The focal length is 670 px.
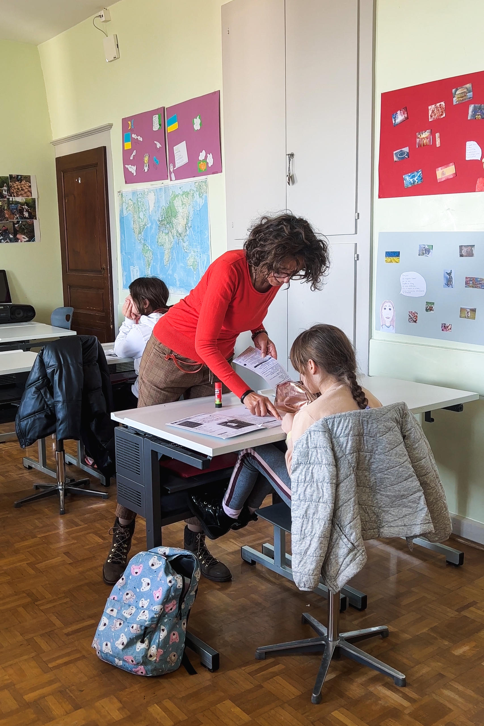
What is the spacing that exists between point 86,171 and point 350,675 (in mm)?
4747

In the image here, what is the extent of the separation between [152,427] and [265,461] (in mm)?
385

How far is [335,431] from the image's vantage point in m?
1.74

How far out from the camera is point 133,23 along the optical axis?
189 inches

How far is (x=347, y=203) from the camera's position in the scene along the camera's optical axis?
11.0 feet

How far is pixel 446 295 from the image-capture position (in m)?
2.98

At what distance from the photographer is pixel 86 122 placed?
5.55m

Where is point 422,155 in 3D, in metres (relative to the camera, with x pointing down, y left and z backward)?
(-0.92, -0.81, -2.98)

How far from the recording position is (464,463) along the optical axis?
9.92 feet

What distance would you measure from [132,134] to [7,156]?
162cm

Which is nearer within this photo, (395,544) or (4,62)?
(395,544)

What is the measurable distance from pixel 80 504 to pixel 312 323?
1.58 m

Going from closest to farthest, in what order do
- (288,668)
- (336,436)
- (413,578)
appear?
(336,436) < (288,668) < (413,578)

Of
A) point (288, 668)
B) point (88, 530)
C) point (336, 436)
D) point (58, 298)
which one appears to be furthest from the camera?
point (58, 298)

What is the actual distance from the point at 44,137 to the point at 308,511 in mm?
5394

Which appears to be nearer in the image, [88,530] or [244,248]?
[244,248]

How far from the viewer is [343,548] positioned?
176 cm

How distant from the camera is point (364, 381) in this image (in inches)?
116

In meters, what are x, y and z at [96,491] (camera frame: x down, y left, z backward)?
(0.69, 0.79, -3.60)

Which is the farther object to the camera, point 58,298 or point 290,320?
point 58,298

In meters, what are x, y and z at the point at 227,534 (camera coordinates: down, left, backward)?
(0.80, 0.07, -3.09)

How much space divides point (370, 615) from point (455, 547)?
0.74m

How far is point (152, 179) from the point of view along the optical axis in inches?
191
